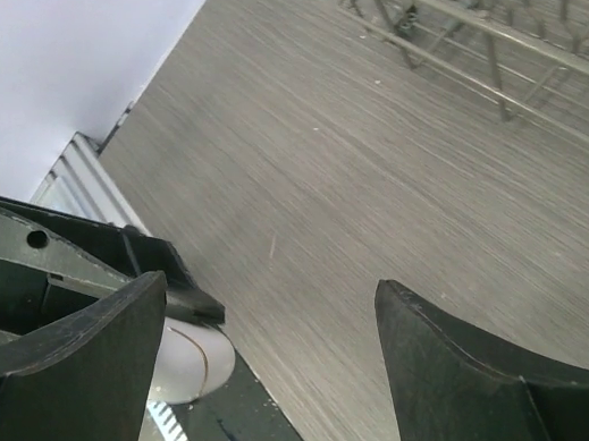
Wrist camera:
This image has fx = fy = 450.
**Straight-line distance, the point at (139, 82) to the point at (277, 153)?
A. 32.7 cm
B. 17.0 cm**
A

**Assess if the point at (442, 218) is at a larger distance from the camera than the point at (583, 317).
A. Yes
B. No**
A

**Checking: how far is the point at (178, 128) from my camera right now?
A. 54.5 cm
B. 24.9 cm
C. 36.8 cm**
A

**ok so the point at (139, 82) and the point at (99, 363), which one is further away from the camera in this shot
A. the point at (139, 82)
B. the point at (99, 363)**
A

